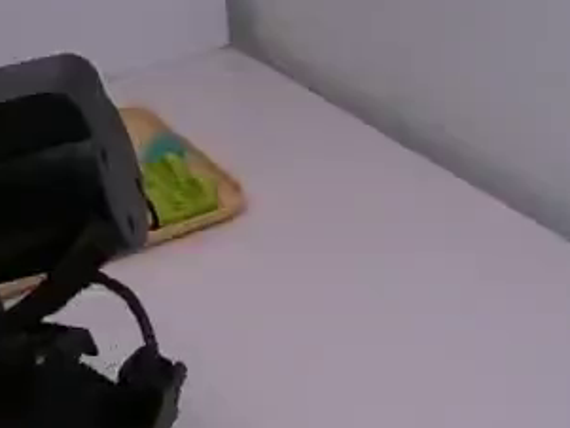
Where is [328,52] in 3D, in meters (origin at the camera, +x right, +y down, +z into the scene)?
(0.044, -0.172, 0.825)

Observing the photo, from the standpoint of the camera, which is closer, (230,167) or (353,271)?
(353,271)

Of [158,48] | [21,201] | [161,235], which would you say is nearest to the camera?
[21,201]

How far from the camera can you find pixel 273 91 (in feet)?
2.772

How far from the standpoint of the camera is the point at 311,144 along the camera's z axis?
0.726 m

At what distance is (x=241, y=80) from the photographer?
88.7cm

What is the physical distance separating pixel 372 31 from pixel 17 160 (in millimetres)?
569

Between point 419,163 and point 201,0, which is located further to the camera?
point 201,0

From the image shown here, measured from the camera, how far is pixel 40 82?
22.6 cm

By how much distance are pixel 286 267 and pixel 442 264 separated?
0.110 metres

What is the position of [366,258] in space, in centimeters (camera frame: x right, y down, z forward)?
(5.8, 3.3, 55.9)

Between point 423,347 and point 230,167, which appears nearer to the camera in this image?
point 423,347

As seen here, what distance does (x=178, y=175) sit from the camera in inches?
24.89

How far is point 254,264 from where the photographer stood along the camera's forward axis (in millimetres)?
560

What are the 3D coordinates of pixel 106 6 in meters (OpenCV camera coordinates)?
(-0.214, -0.249, 0.887)

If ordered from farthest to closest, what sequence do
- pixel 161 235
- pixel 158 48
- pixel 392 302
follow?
pixel 158 48 → pixel 161 235 → pixel 392 302

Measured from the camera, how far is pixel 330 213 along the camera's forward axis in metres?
0.617

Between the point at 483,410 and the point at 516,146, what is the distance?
0.863 ft

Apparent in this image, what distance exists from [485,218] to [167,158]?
267 millimetres

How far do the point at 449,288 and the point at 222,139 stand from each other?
31.2 cm

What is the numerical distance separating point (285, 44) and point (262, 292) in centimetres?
45.4

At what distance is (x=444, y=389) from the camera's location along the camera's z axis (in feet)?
1.452

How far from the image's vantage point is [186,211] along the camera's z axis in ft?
1.945
